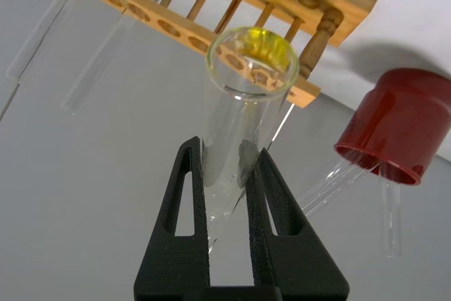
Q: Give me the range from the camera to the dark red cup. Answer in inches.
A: 9.9
